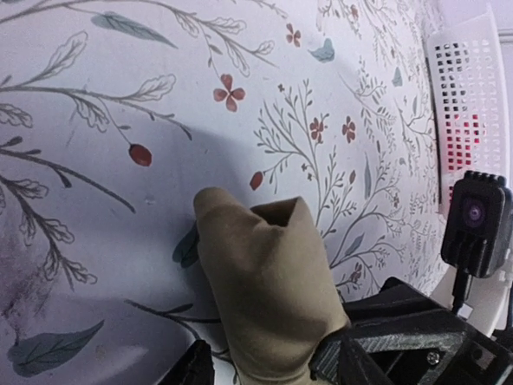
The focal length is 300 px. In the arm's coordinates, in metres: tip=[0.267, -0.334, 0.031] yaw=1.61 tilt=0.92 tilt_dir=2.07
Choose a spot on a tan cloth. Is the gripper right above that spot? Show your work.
Tan cloth: at (262, 253)
Going straight down, the gripper lands at: (276, 353)
Error right in the picture ≈ -0.014 m
Error up in the picture ≈ 0.041 m
Picture right, in the arm's axes = (cos(yaw), sin(yaw)) = (cos(1.61), sin(1.61)) = (-0.039, 0.999)
Picture up, in the arm's axes = (-sin(yaw), cos(yaw)) = (-0.999, -0.039)
Move = error right * picture right + error up * picture up = -0.014 * (-0.039, 0.999) + 0.041 * (-0.999, -0.039) = (-0.040, -0.016) m
Target = tip + move = (0.267, -0.334) + (-0.040, -0.016) = (0.227, -0.350) m
Distance to move = sqrt((-0.040)^2 + (-0.016)^2) = 0.043 m
Lined up (within 0.02 m)? 0.043 >= 0.02, so no
